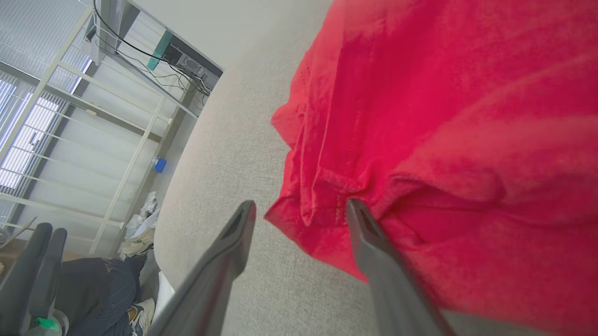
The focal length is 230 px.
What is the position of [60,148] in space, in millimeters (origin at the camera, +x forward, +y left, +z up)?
(1677, 1816, 289)

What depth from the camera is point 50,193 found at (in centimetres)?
164.9

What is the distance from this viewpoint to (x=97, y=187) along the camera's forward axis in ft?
5.956

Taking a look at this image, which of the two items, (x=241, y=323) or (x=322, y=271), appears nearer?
(x=322, y=271)

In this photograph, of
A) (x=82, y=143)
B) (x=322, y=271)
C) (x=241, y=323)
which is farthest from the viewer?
(x=82, y=143)

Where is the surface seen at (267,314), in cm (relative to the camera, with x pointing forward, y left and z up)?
(15.0, 2.1, -8.4)

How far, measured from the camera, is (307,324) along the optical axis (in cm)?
12.6

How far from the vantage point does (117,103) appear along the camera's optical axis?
6.104 ft

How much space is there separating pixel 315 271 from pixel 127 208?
231.9 centimetres

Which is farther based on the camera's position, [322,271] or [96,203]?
[96,203]

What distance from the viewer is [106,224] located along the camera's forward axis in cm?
184.2

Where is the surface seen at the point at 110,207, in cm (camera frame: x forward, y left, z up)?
(186.0, 154.9, -17.9)

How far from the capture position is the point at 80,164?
175.0cm

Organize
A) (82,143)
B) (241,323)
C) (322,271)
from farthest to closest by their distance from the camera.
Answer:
1. (82,143)
2. (241,323)
3. (322,271)

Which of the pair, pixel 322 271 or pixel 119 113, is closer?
pixel 322 271

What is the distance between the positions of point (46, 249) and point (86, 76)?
229.2cm

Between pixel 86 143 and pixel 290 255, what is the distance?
236.4 cm

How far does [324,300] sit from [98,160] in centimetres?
237.0

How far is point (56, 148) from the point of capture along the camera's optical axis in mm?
1666

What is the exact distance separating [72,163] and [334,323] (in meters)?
2.407

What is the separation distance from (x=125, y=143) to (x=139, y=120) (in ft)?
0.729

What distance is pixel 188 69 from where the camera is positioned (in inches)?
52.19

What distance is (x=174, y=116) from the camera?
201.6 cm
